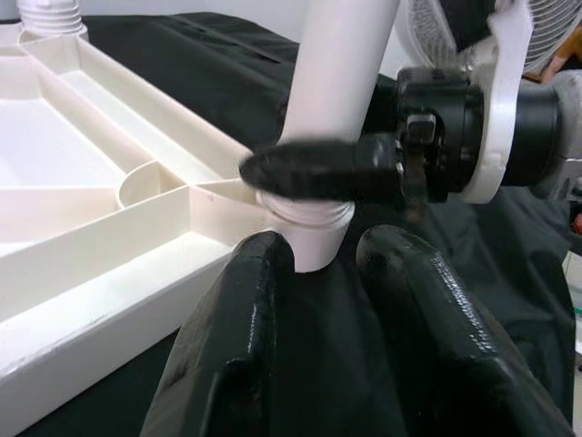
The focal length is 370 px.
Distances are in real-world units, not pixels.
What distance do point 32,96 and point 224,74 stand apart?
0.665ft

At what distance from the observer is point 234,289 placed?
0.225ft

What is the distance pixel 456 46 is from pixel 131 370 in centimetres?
20.5

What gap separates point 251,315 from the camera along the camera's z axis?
63mm

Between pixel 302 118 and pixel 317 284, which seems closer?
pixel 302 118

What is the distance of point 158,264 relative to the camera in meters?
0.191

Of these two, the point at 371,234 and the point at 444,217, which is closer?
the point at 371,234

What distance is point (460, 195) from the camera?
16.8 cm

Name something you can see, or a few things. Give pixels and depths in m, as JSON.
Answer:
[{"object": "ringed corner socket", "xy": [305, 214], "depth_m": 0.181}]

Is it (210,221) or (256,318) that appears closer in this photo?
(256,318)

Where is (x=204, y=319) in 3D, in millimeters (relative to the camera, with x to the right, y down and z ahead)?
(-16, 17, 64)

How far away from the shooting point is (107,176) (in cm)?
24.8

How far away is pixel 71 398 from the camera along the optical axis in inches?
5.90

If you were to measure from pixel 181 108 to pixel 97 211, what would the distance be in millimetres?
103

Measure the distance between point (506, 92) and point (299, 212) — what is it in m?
0.098

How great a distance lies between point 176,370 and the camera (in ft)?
0.194

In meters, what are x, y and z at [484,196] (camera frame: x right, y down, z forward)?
(0.081, -0.010, 0.158)

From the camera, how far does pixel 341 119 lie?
156 millimetres
